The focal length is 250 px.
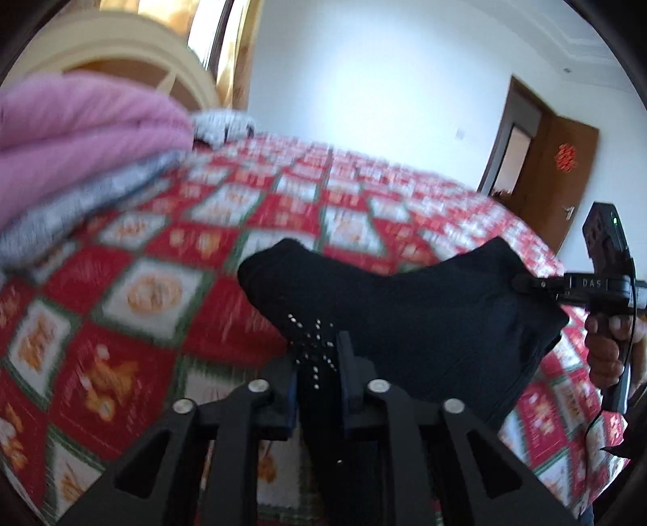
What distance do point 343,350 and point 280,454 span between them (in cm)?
7.7

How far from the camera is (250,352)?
16.3 centimetres

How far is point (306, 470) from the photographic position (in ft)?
0.353

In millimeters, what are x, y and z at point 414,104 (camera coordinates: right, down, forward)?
(899, -1567, 1724)

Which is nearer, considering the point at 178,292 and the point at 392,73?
the point at 178,292

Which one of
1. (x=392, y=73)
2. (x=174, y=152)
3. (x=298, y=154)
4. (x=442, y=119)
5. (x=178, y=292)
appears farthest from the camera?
(x=442, y=119)

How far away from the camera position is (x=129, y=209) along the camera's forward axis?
28.5cm

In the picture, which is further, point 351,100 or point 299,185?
point 351,100

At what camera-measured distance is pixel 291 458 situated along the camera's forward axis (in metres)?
0.112

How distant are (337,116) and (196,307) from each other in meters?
2.213

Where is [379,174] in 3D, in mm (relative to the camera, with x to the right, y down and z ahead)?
(220, -351, 789)

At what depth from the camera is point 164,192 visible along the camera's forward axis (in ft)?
1.173

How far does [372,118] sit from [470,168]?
115.8 centimetres

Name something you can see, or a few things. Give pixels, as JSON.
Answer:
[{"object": "black pants", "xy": [425, 324]}, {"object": "brown door", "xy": [566, 170]}]

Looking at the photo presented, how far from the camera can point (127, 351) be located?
0.435 ft

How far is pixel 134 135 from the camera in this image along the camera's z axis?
285 mm

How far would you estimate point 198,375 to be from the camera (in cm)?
13.9

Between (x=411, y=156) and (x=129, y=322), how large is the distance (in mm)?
2457
